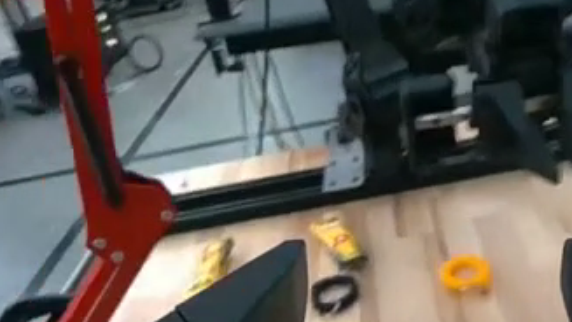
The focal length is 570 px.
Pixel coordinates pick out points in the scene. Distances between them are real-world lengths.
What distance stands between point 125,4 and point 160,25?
0.476 metres

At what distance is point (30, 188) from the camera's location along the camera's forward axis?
11.416ft

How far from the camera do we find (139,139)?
3.712 metres

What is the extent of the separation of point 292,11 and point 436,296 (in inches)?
28.10

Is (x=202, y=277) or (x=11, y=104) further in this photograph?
(x=11, y=104)

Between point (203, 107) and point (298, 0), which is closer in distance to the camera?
point (298, 0)

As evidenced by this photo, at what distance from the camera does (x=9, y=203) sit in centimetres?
335.8

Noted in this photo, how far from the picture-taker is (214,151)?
324.6 centimetres

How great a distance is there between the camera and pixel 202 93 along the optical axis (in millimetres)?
4172

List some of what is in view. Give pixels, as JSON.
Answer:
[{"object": "orange ring", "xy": [462, 273]}]

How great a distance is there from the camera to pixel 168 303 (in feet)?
2.094

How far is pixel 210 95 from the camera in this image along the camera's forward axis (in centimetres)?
409.1

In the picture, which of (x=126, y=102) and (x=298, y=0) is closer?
(x=298, y=0)

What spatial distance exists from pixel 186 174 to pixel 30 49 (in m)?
3.987

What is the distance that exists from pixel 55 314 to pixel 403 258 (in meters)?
0.376

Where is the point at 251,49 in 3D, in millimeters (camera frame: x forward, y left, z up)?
(1129, 63, 215)

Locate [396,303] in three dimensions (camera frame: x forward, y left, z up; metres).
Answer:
(0.535, -0.106, -0.137)

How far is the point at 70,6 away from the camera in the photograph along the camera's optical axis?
29.6cm
